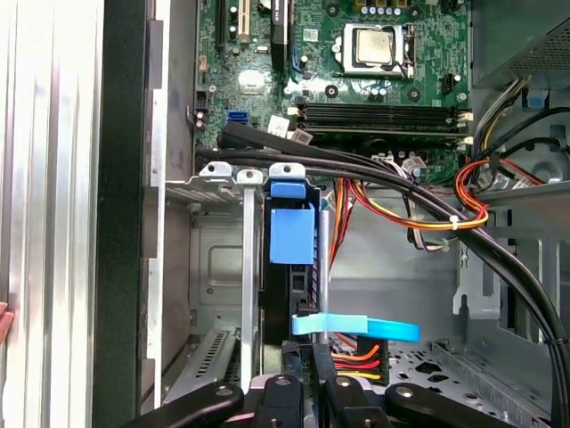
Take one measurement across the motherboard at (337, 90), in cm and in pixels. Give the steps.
Actual size ≈ 24.4 cm
Edge pixels: (197, 90), (468, 90)
Apparent size = 468 - 197 = 271 px
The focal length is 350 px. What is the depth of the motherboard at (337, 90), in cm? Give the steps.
Depth = focal length · actual size / apparent size = 350 · 24.4 / 271 = 31.5 cm
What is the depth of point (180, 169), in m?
0.271
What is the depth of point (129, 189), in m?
0.151
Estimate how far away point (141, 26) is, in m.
0.153
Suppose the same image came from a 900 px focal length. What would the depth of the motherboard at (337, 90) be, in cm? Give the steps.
Depth = focal length · actual size / apparent size = 900 · 24.4 / 271 = 81.0 cm
